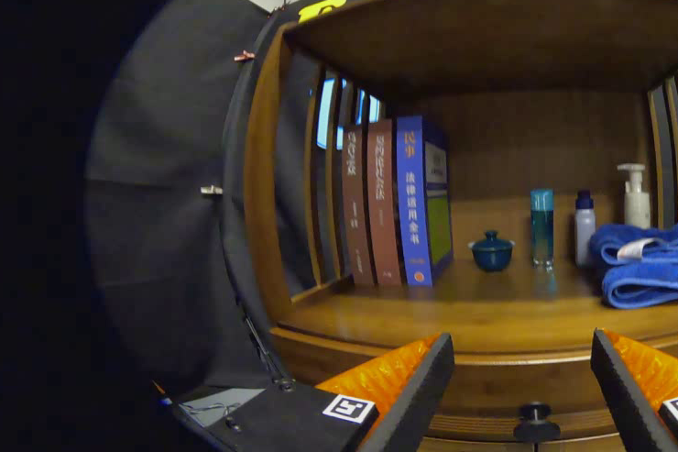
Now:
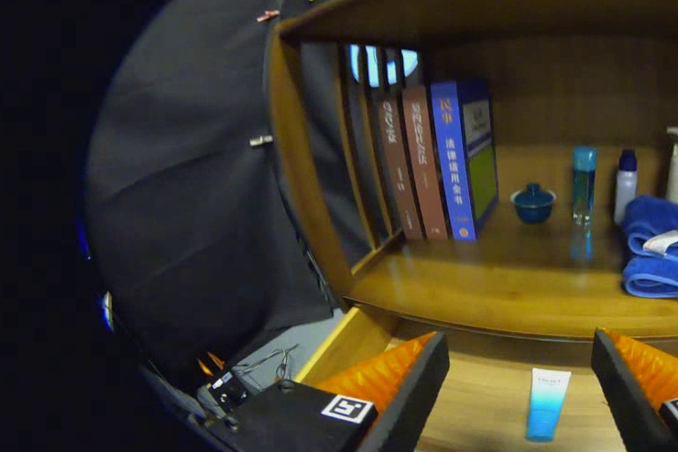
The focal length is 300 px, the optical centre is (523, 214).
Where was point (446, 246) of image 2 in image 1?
[399, 291]
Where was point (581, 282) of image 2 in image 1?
[554, 307]
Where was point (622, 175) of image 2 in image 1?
[580, 214]
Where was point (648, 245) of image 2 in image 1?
[622, 252]
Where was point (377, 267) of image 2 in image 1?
[322, 302]
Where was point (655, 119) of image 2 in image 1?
[604, 166]
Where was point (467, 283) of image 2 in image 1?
[426, 316]
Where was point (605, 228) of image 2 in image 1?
[568, 271]
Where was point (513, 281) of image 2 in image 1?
[479, 312]
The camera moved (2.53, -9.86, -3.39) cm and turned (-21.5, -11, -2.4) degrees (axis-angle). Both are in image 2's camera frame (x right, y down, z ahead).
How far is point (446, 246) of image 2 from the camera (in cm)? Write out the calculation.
In image 1: (399, 291)
Lens distortion: too large to triangulate
Estimated depth ≈ 45.6 cm
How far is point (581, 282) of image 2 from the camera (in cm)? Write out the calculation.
In image 1: (554, 307)
Lens distortion: too large to triangulate
Estimated depth ≈ 35.6 cm
